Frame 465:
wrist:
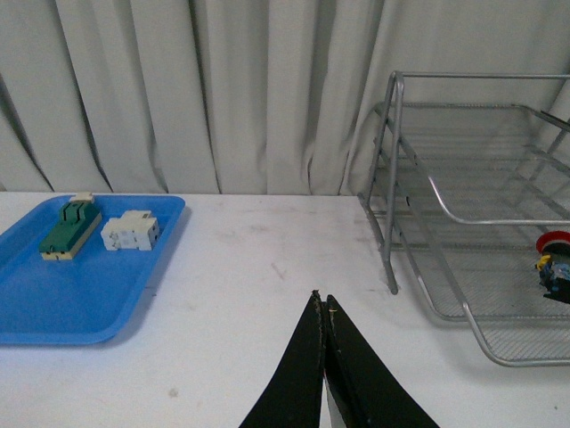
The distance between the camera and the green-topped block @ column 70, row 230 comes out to 549 mm.
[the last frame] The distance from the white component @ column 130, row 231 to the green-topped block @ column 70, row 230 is 101 mm.
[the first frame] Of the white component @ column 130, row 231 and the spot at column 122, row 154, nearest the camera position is the white component @ column 130, row 231.
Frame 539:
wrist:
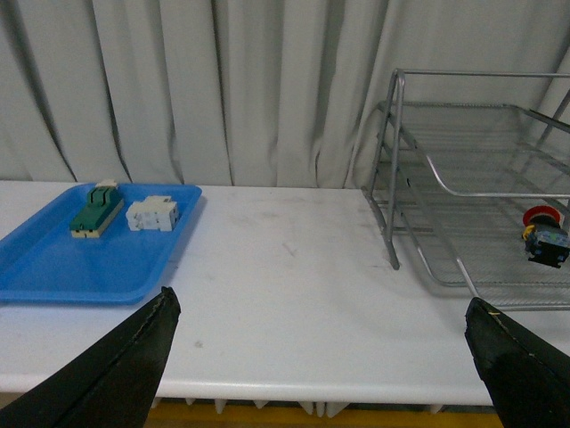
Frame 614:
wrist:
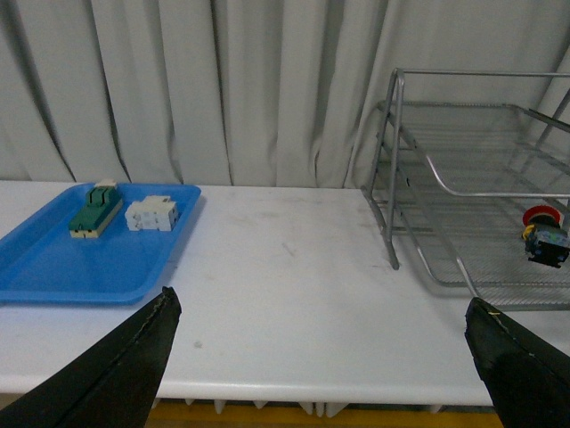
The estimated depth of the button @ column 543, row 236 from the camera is 393 mm.
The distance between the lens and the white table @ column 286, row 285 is 501 mm.
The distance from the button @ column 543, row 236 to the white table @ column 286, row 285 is 315 mm.
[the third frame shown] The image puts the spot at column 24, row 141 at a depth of 687 mm.
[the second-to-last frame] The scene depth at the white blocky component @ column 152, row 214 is 585 mm.
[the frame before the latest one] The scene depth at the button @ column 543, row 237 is 390 mm.
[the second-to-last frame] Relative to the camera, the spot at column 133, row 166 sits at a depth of 727 mm.
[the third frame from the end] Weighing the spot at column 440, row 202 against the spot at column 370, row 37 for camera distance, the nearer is the spot at column 440, row 202.
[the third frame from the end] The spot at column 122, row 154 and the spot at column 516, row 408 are 680 mm apart.
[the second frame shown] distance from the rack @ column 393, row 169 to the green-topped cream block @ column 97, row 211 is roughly 490 mm
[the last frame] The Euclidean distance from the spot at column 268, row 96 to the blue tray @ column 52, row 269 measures 449 mm.
